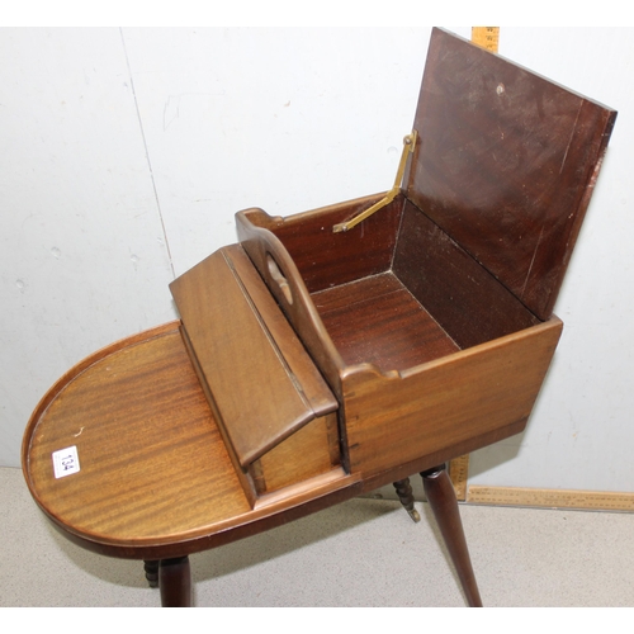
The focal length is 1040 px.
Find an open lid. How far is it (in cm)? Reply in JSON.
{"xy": [505, 164], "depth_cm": 96.5}
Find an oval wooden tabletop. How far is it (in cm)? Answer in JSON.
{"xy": [147, 457], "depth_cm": 97.8}
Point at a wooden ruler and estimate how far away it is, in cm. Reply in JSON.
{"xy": [459, 476], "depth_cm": 143.2}
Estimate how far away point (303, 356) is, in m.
0.936
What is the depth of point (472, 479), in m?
1.452
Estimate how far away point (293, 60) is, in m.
1.095
